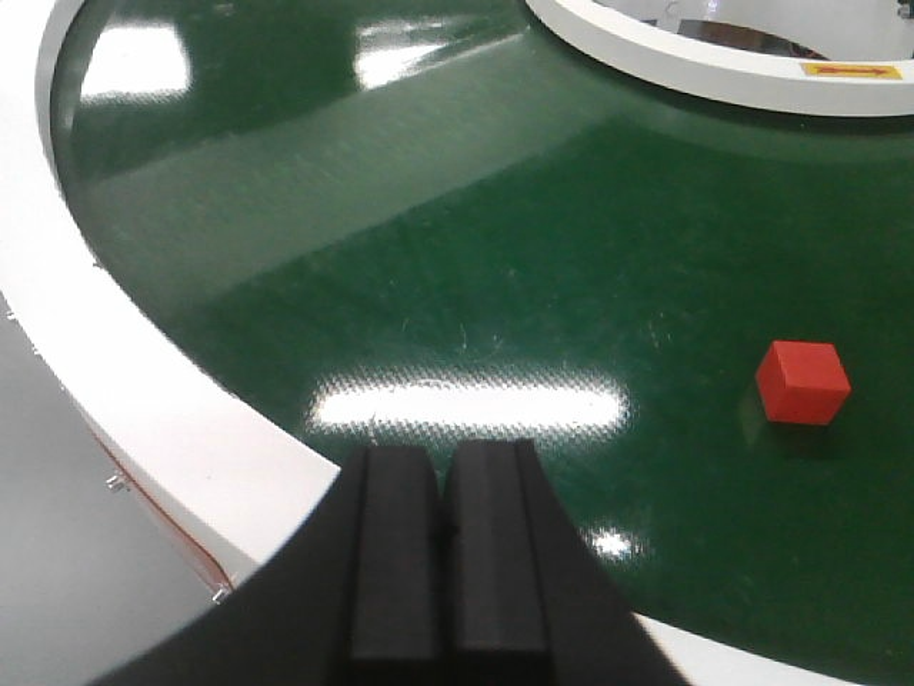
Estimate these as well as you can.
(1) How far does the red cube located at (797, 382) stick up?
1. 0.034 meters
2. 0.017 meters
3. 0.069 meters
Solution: 1.
